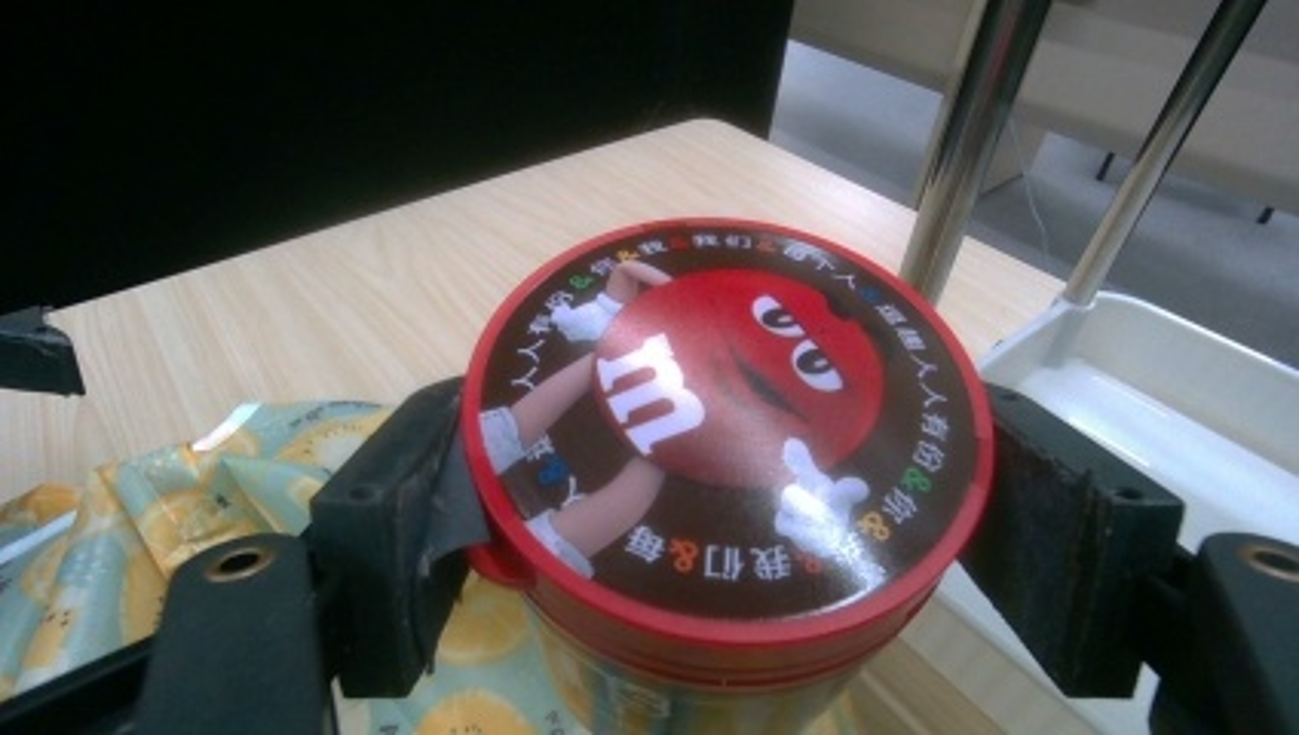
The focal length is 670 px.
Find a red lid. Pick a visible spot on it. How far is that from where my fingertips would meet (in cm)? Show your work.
Where the fingertips would meet: at (701, 406), depth ≈ 11.2 cm
Red lid: at (727, 427), depth ≈ 7.7 cm
Forward = object depth - fingertip depth = 7.7 - 11.2 = -3.5 cm
Right of the fingertips ≈ 0.0 cm
Down from the fingertips ≈ 0.0 cm
Distance = √(forward² + right² + down²) = √((-3.5)² + 0.0² + 0.0²) = 3.5 cm
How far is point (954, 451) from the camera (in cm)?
7.7
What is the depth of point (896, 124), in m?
2.158
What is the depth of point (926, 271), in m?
0.170
